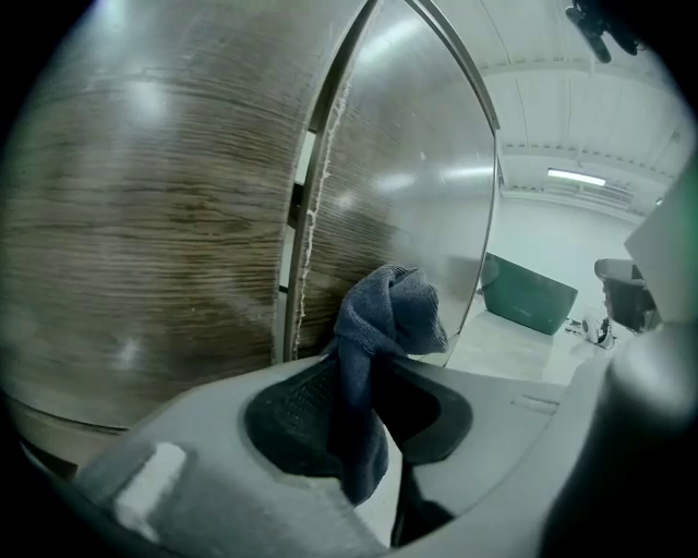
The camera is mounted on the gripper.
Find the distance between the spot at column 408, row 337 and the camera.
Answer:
The spot at column 408, row 337 has a depth from the camera of 11.2 cm.
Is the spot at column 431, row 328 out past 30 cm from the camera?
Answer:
No.
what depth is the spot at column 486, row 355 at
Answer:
The distance between the lens and the spot at column 486, row 355 is 66.4 cm.
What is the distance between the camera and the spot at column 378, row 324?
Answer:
The distance from the camera to the spot at column 378, row 324 is 10.2 cm.
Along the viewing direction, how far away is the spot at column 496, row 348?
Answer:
The z-distance from the camera to the spot at column 496, row 348 is 73.7 cm.
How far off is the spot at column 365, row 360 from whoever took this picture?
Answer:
The depth of the spot at column 365, row 360 is 9.4 cm.
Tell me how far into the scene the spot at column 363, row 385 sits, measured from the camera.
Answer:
Looking through the camera, the spot at column 363, row 385 is about 9.3 cm away.
